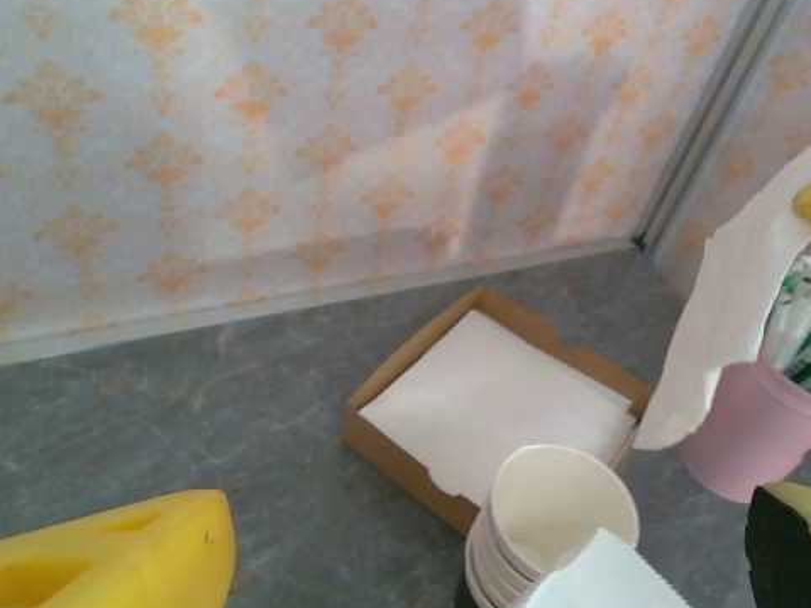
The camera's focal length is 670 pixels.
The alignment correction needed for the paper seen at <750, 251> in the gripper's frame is 16 cm to the right and 9 cm down.
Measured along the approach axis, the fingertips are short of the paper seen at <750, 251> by 30 cm.
